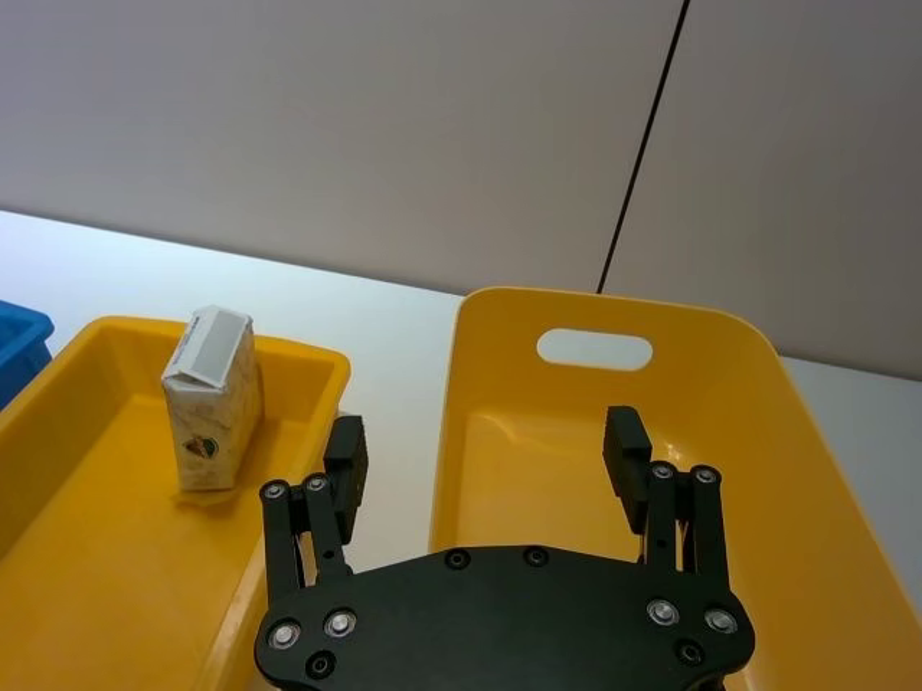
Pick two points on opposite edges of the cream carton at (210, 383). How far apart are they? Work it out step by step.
True size ≈ 11.6 cm
Opposite edges: (200, 309), (226, 489)
Size in pixels = sqrt((226 - 200)^2 + (489 - 309)^2) = 182 px
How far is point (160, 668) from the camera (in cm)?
29.0
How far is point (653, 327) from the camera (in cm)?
38.6
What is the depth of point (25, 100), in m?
0.500
